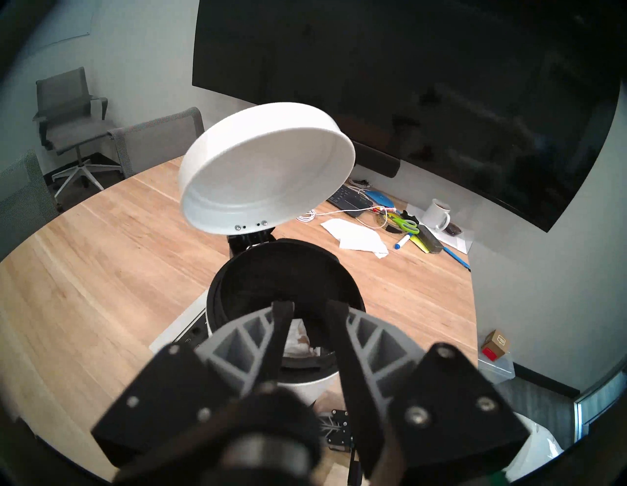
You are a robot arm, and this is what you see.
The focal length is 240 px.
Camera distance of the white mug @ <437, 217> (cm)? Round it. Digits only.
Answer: 89
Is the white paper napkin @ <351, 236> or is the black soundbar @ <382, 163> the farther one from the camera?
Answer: black soundbar
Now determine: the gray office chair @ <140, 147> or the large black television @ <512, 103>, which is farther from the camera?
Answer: gray office chair
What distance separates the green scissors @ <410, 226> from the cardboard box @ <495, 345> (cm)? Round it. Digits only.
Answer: 94
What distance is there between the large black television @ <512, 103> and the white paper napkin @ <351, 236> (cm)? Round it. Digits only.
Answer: 66
